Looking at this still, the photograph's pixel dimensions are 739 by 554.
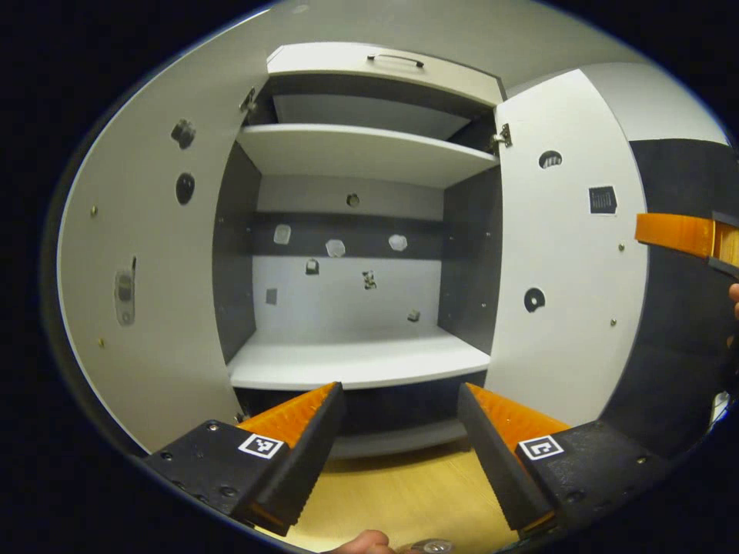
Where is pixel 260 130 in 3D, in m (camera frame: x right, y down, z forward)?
(-0.195, -0.276, 0.315)

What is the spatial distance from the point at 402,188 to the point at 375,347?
17.39 inches

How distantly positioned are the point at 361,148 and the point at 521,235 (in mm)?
335

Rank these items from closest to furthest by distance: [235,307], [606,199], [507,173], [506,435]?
1. [506,435]
2. [606,199]
3. [507,173]
4. [235,307]

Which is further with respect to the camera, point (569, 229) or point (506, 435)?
point (569, 229)

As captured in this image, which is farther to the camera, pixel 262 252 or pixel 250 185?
pixel 262 252

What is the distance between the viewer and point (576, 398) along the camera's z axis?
177mm

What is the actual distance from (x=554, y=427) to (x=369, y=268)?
0.558 m

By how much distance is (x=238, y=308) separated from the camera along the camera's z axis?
1.458ft

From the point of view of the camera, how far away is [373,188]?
0.585m

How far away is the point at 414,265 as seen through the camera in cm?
62.7

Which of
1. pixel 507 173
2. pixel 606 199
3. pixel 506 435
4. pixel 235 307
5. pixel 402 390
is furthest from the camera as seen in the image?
pixel 402 390

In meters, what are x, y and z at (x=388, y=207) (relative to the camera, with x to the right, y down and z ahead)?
(0.044, -0.199, 0.598)

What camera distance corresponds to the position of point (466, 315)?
0.490 meters

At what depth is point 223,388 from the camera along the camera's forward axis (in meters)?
0.268

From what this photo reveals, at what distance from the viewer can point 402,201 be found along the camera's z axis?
0.602 m

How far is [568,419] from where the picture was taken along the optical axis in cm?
17.5

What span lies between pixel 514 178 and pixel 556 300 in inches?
9.69

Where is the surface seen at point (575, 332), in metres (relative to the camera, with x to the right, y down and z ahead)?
(0.239, 0.075, 0.208)

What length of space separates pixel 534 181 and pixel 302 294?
1.826 ft

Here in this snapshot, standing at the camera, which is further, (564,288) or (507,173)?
(507,173)

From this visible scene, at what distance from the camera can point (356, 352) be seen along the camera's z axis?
1.462ft

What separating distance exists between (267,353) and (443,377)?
31.5 cm
